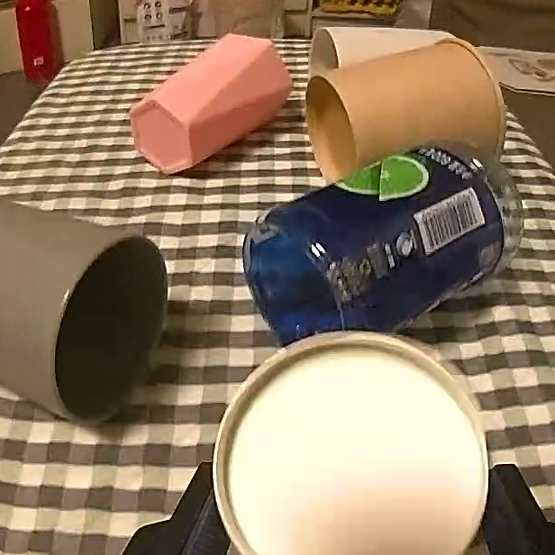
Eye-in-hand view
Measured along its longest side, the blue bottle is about 0.118 m.
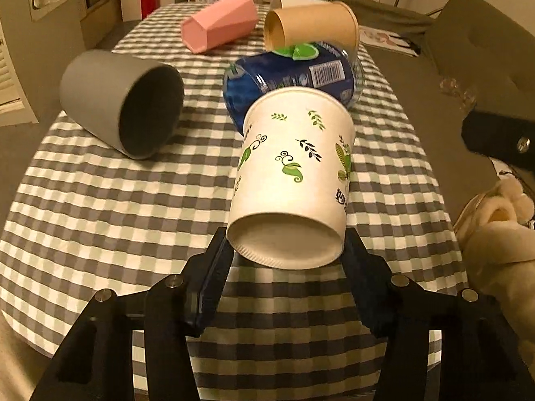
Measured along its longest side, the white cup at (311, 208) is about 0.095 m.
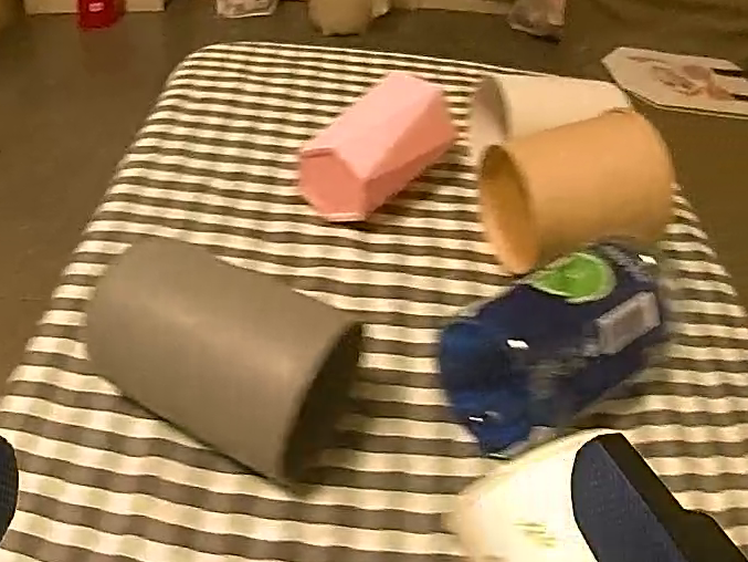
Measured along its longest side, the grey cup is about 0.116 m.
